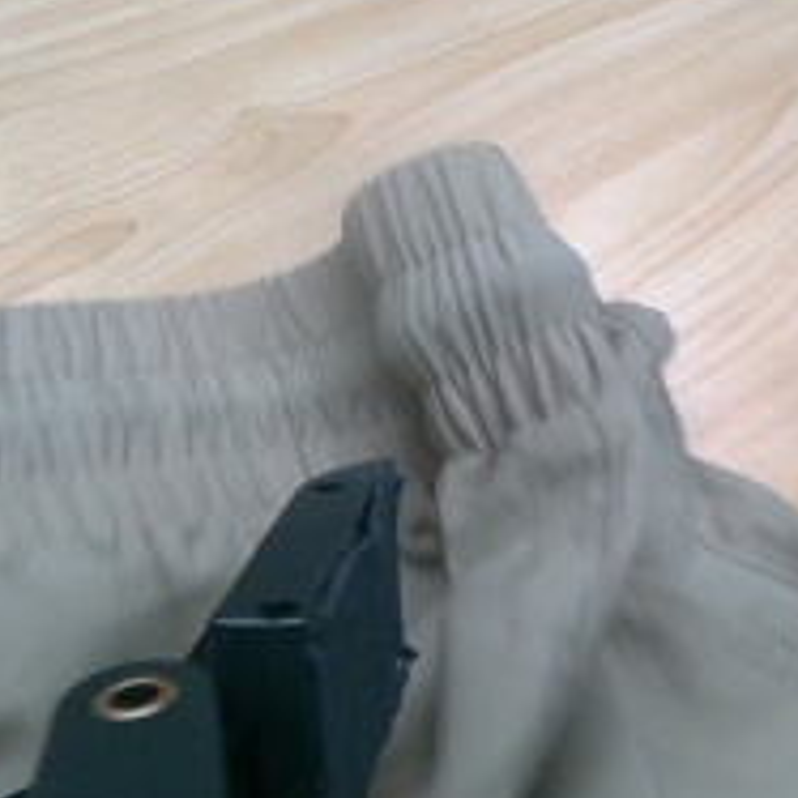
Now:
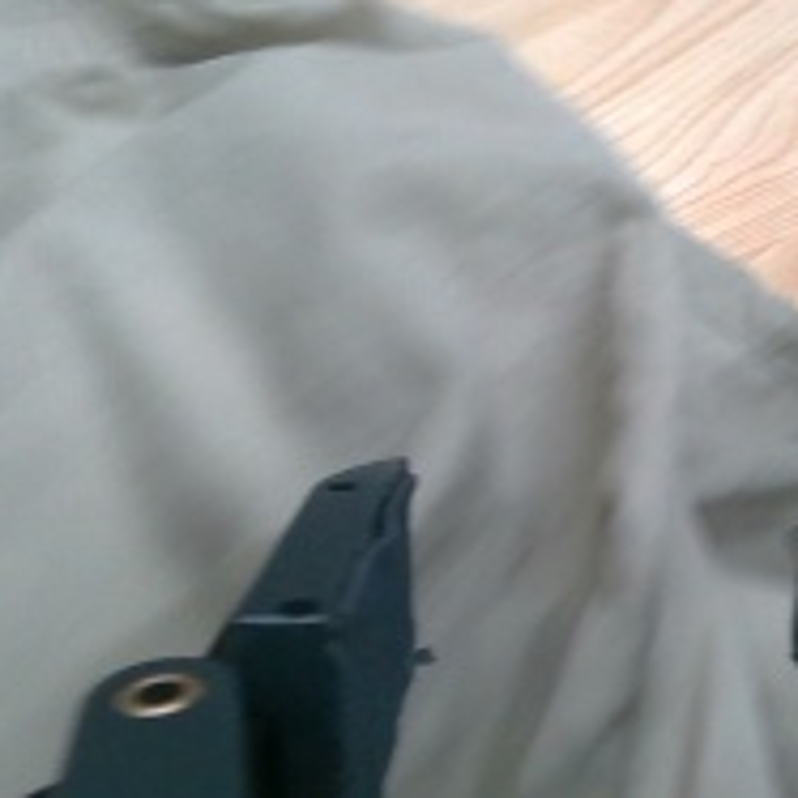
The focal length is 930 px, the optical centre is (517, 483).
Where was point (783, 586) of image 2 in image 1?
out of view
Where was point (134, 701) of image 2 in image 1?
on the gripper
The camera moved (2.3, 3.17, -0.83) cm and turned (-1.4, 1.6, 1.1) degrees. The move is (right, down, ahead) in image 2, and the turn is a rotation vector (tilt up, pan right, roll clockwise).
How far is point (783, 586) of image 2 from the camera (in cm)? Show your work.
In image 1: out of view, so can't triangulate
Depth ≈ 19.7 cm
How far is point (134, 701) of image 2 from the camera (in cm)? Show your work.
In image 1: it moves with the camera, so can't triangulate
Depth ≈ 6.9 cm
